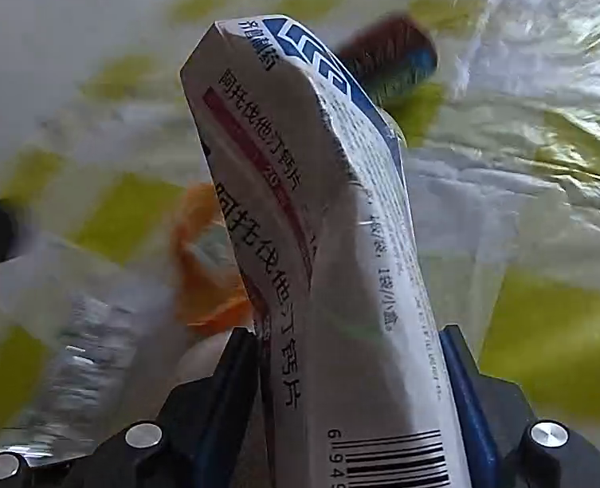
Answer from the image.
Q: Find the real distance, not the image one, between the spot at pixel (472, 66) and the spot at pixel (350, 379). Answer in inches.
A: 9.2in
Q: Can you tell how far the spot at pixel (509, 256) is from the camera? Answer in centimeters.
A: 18.1cm
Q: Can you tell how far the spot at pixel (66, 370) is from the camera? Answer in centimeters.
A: 20.2cm
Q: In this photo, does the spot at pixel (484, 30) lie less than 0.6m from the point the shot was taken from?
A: yep
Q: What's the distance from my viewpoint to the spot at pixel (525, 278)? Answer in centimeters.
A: 17.4cm
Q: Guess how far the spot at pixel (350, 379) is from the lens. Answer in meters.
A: 0.078m
